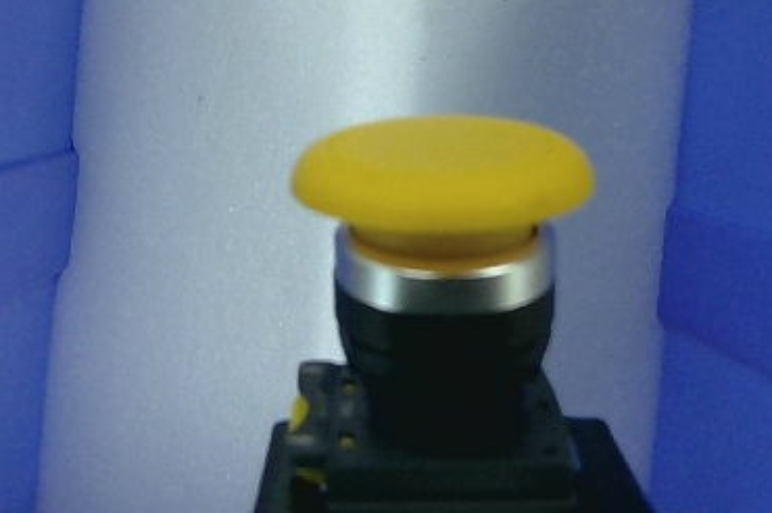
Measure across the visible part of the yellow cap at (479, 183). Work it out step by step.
Actual size: about 4.3 cm
Opposite edges: (297, 195), (593, 177)
Size in pixels = sqrt((593 - 297)^2 + (195 - 177)^2) = 297 px
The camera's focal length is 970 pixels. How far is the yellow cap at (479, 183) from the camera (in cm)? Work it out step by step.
Depth = focal length * actual size / size in pixels = 970 * 4.3 / 297 = 14.0 cm
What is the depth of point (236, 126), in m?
0.282
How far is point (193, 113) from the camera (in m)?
0.280
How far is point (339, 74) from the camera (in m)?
0.284
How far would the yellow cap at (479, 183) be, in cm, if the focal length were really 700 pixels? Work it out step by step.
Depth = focal length * actual size / size in pixels = 700 * 4.3 / 297 = 10.1 cm
